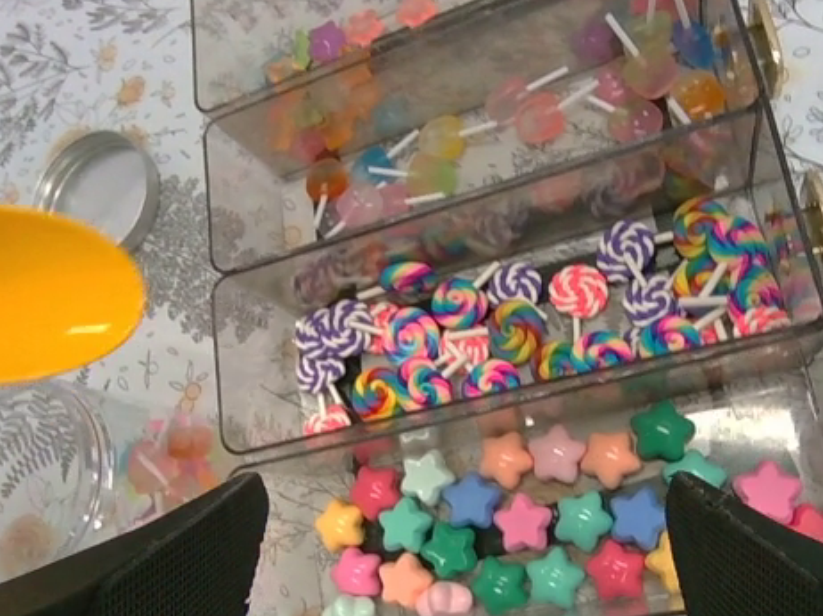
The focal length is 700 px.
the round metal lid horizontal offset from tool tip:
22 centimetres left
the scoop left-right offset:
15 centimetres left
